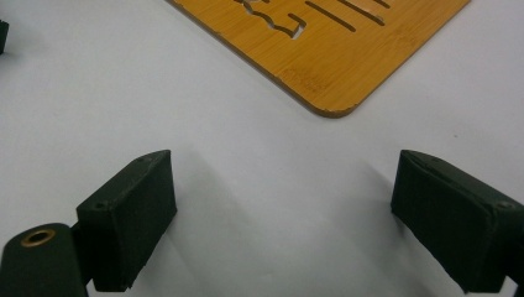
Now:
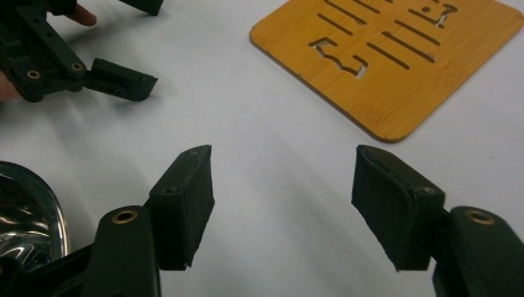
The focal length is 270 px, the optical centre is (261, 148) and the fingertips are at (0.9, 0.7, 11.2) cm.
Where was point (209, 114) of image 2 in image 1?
[89, 79]
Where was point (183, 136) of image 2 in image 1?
[44, 108]
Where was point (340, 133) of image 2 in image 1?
[267, 103]
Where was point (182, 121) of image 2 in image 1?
[46, 88]
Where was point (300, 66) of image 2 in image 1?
[221, 22]
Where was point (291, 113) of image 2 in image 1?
[202, 78]
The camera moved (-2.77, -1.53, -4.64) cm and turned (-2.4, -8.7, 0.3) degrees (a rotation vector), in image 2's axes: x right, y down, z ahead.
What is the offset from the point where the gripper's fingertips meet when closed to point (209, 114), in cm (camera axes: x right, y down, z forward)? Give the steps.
Match in image 1: (89, 79)
Lens distortion: small
With the camera's turn undone = (89, 79) rotated by (2.4, 8.7, -0.3) degrees = (140, 74)
Shift in x = 140 − 209 = -69 px
Pixels from centre = 140 − 261 = -121 px
Depth = (focal length × move right − pixels from centre × move ahead) / shift = (270 × (-2.77) − (-121) × (-4.64)) / (-69) = (-747.9 − 561.44) / (-69) = -1309.34 / (-69) = 19.0 cm
Right of the camera = (x − centre x) × depth / focal length = (209 − 261) × 19.0 / 270 = -3.7 cm
Down from the camera = (y − centre y) × depth / focal length = (114 − 148) × 19.0 / 270 = -2.4 cm
From the fingertips = (right, down, depth) − fingertips = (-3.7, -2.4, 19.0) − (0.9, 0.7, 11.2) = (-4.6, -3.1, 7.8) cm
Between the fingers? no
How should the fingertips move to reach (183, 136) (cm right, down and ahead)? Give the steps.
Match in image 1: (44, 108)
Lens distortion: small
With the camera's turn undone = (44, 108) rotated by (2.4, 8.7, -0.3) degrees = (103, 102)
Shift in x = 103 − 183 = -80 px
Pixels from centre = 103 − 261 = -158 px
Depth = (focal length × move right − pixels from centre × move ahead) / shift = (270 × (-2.77) − (-158) × (-4.64)) / (-80) = (-747.9 − 733.12) / (-80) = -1481.02 / (-80) = 18.5 cm
Right of the camera = (x − centre x) × depth / focal length = (183 − 261) × 18.5 / 270 = -5.3 cm
Down from the camera = (y − centre y) × depth / focal length = (136 − 148) × 18.5 / 270 = -0.8 cm
From the fingertips = (right, down, depth) − fingertips = (-5.3, -0.8, 18.5) − (0.9, 0.7, 11.2) = (-6.2, -1.5, 7.3) cm
Between the fingers? no
